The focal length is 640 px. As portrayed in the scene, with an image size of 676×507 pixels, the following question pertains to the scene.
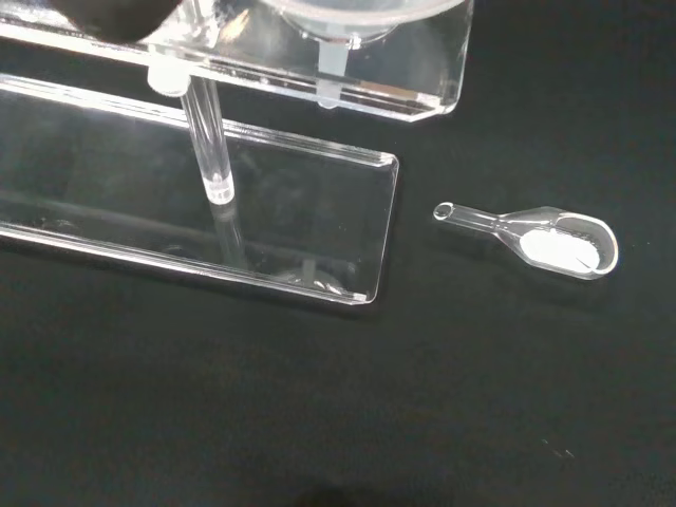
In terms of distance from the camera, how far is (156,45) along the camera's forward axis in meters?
0.198

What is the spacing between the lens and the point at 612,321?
0.371 meters

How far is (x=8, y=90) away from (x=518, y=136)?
30.9 centimetres

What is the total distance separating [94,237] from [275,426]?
14.5 centimetres

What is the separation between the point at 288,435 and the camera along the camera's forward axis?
33.4cm

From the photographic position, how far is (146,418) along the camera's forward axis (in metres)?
0.331

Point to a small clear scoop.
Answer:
[538,237]

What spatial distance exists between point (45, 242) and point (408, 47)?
24.7 centimetres

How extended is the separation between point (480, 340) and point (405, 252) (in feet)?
0.213

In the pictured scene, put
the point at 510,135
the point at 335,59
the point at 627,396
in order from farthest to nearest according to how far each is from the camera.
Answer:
the point at 510,135 > the point at 627,396 > the point at 335,59

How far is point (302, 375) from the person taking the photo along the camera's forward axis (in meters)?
0.345

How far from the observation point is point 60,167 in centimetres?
37.2

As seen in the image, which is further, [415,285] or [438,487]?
[415,285]

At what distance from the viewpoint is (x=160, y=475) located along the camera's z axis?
1.058 feet

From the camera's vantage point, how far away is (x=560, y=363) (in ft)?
1.181

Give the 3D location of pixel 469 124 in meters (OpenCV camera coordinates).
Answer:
(0.081, -0.082, 0.407)

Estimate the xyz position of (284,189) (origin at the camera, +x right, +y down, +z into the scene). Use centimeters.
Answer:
(-3.3, -3.8, 38.0)

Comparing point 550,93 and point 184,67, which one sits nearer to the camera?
point 184,67
